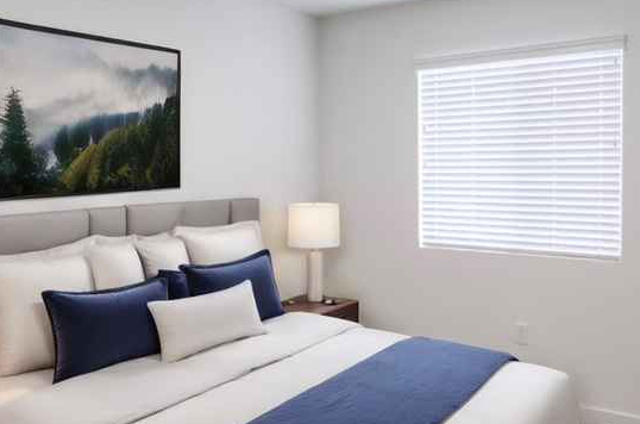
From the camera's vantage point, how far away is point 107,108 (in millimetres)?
3306

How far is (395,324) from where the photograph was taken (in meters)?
4.45

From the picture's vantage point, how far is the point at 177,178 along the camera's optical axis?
146 inches

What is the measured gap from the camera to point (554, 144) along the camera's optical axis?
12.1 feet

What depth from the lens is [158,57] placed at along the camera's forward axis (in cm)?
354

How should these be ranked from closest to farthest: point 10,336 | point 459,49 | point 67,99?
point 10,336, point 67,99, point 459,49

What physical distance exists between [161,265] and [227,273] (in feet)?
1.13

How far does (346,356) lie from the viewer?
2.89 meters

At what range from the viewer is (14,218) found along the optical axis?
9.57 ft

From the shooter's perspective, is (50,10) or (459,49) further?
(459,49)

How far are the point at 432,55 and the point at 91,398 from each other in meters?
3.01

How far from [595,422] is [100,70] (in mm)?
3495

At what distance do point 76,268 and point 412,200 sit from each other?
2317 mm

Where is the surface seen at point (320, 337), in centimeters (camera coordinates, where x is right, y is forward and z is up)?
(1, 319, -65)

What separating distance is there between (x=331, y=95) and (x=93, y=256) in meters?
2.34

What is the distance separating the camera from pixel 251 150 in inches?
165

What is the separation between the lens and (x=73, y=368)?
257 centimetres

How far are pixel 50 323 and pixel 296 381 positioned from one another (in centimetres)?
109

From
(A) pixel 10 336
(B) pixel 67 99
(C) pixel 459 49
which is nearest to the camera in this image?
(A) pixel 10 336

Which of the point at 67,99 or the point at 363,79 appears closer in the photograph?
the point at 67,99

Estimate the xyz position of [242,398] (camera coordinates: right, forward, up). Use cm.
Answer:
(-30, 241, -72)

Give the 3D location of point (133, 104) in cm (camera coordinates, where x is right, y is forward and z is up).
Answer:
(-103, 343, 61)
